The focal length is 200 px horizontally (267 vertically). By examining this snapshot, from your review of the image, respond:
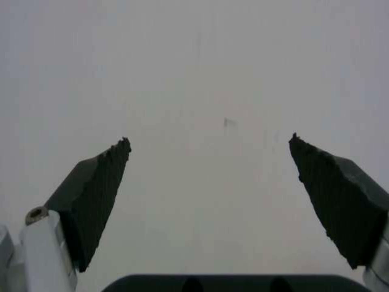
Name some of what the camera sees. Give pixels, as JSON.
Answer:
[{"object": "bare wall", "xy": [210, 81]}]

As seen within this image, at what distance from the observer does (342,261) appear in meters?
0.319
